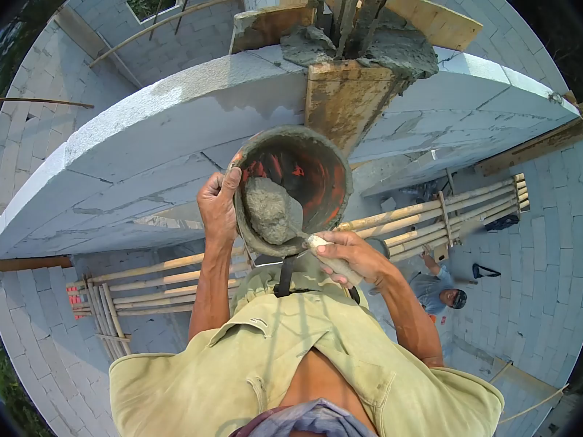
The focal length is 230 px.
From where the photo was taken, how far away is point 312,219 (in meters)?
0.49

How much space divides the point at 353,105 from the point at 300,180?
228mm

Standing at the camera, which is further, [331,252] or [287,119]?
[287,119]

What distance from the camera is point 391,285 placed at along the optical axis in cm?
35.0

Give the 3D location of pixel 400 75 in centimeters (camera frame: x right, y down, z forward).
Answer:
(17.7, -23.2, 27.9)

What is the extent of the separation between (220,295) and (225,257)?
7.4 centimetres

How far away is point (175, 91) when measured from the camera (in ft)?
0.91

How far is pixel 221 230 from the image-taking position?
0.35 meters

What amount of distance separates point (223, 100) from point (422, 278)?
7.611 ft

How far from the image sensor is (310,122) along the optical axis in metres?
0.43

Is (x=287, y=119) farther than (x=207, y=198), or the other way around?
(x=287, y=119)

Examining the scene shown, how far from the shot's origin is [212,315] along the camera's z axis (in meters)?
0.36

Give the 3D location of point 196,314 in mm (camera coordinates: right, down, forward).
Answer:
(-175, 177, 359)

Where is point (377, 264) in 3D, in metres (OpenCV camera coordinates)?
(0.139, 0.074, 0.339)

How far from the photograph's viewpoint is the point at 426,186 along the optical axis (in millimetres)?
2932

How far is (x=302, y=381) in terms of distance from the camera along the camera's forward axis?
0.18 metres

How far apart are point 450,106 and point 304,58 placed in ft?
1.61

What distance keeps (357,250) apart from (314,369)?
197 mm

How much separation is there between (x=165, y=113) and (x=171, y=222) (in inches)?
56.72

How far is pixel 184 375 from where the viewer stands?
0.19 meters
